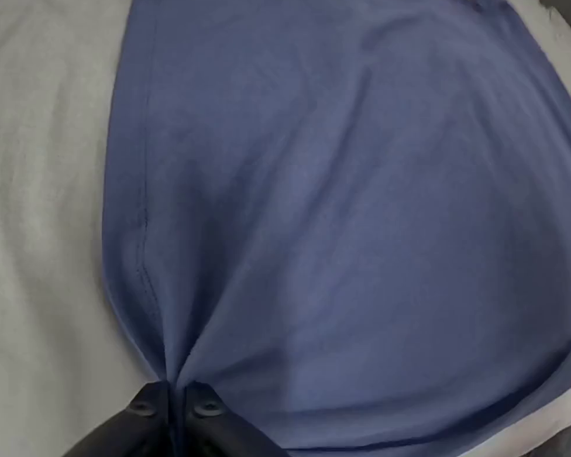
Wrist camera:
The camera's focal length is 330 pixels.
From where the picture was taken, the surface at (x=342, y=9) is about 24.5 cm away.
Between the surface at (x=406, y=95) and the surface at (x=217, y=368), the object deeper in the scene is the surface at (x=406, y=95).
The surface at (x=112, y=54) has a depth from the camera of 16.1 cm.
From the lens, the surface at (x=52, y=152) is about 12.7 cm away.
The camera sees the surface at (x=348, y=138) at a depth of 18.4 cm.
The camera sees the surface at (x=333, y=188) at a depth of 16.9 cm.
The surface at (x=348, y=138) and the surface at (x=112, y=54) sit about 14.6 cm from each other.
